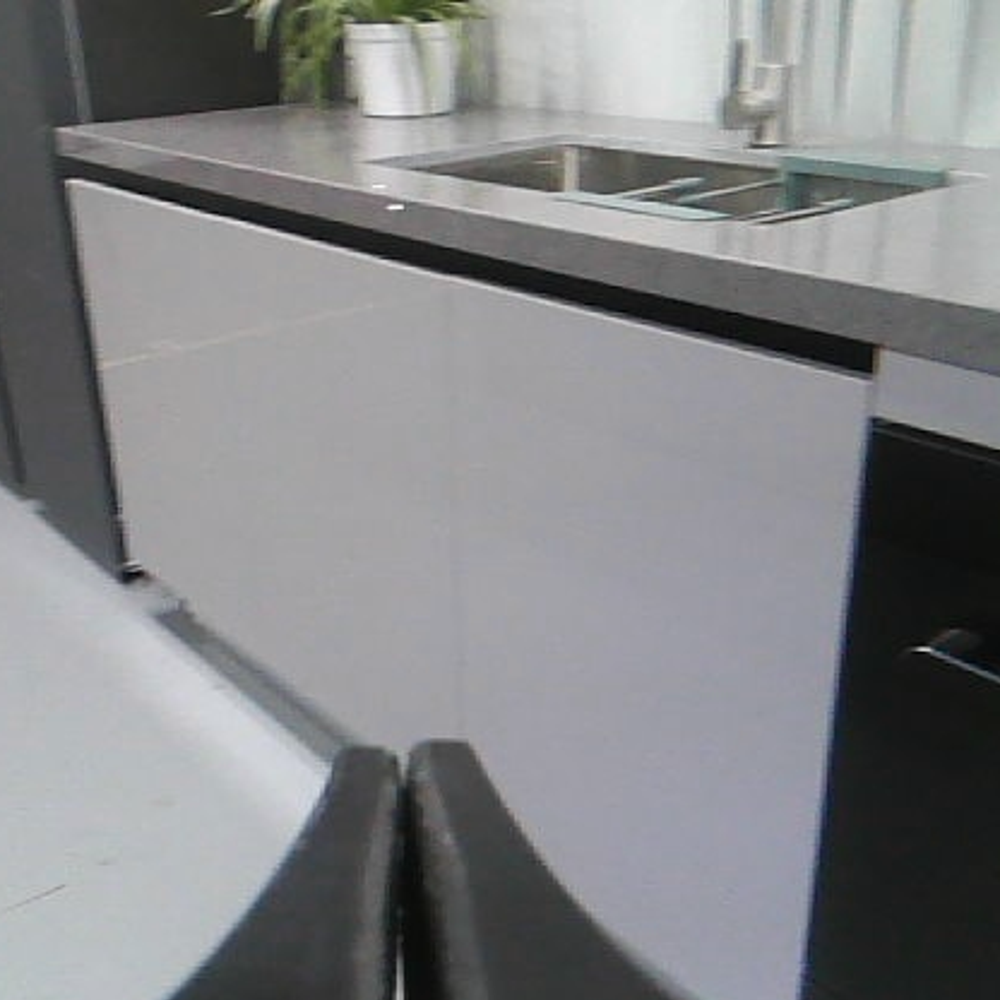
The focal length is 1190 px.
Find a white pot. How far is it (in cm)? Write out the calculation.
Position in the image: (400, 61)
Edges: (352, 69), (457, 69)
Span in pixels = 457 − 352 = 105 px
Actual span ≈ 15.9 cm
Distance = focal length × actual span / span in pixels = 1190 × 15.9 / 105 = 180.2 cm
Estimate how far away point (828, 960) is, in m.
0.982
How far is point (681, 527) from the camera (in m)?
0.988
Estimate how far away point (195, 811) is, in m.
1.598
